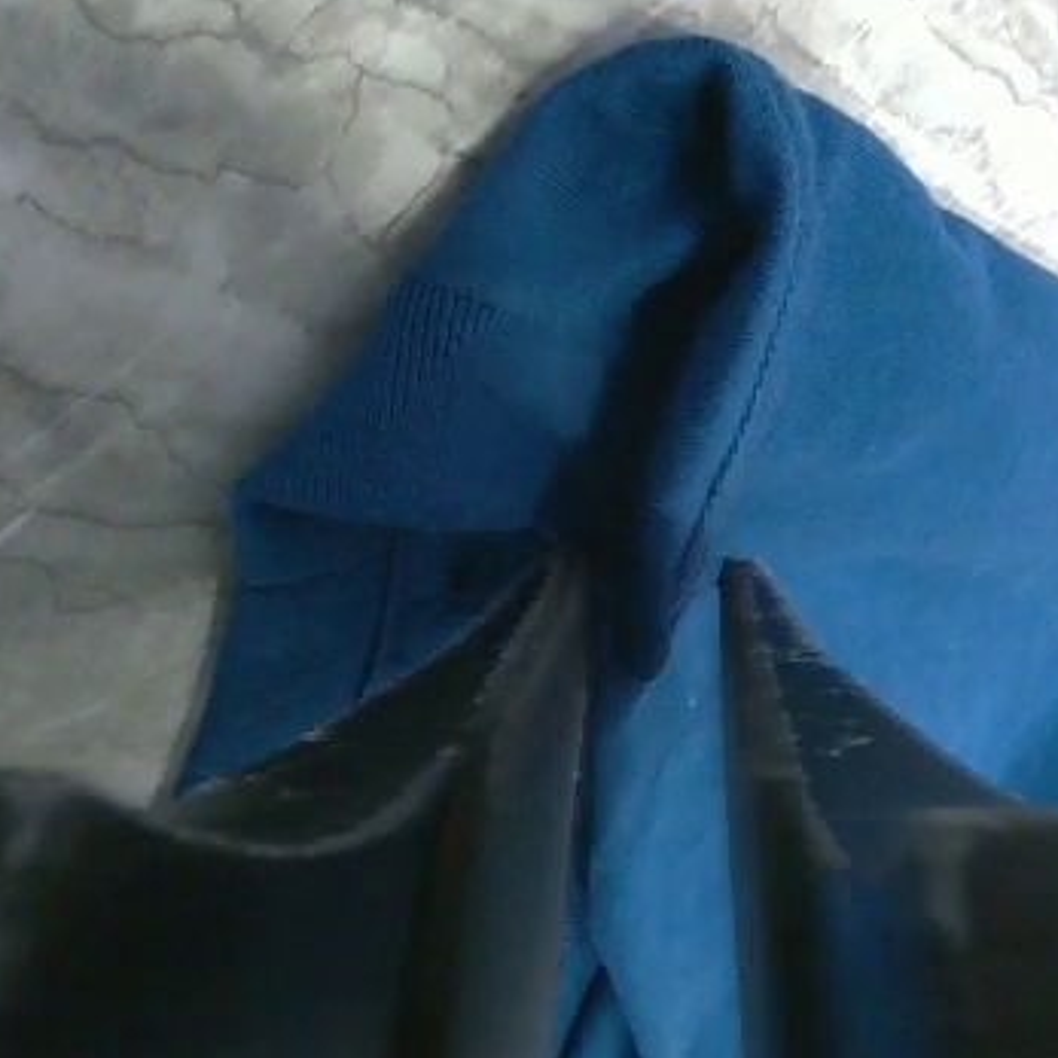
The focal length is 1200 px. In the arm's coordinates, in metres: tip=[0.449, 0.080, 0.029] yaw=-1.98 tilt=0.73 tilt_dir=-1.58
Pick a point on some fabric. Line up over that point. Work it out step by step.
Fabric: pixel (693, 336)
Where the gripper would land: (652, 578)
Offset right in the picture ~ 0.011 m
Offset up in the picture ~ 0.029 m
Picture right, in the arm's axes = (cos(yaw), sin(yaw)) = (cos(-1.98), sin(-1.98)) = (-0.398, -0.917)
Picture up, in the arm's axes = (-sin(yaw), cos(yaw)) = (0.917, -0.398)
Move = offset right * picture right + offset up * picture up = 0.011 * (-0.398, -0.917) + 0.029 * (0.917, -0.398) = (0.022, -0.022) m
Goal = tip + move = (0.449, 0.080) + (0.022, -0.022) = (0.471, 0.058) m
Distance to move = sqrt(0.022**2 + (-0.022)**2) = 0.031 m
Lined up to begin with (within 0.02 m)? 0.031 >= 0.02, so no
